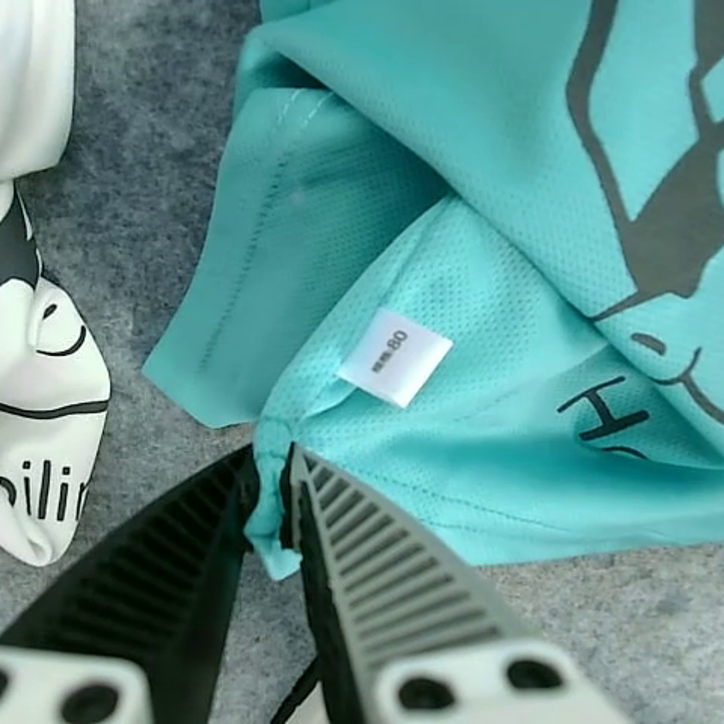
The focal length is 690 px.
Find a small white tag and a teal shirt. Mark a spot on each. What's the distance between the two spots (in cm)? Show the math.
Small white tag: at (400, 353), depth ~ 14.1 cm
Teal shirt: at (540, 180), depth ~ 14.0 cm
Gap in the image plane ~ 4.5 cm
Depth gap = 14.1 - 14.0 = 0.1 cm
Straight-line distance = sqrt(gap in the image plane**2 + depth gap**2) = sqrt(4.5**2 + 0.1**2) = 4.5 cm
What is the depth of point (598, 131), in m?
0.14
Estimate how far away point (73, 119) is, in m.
0.18
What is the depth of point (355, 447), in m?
0.16
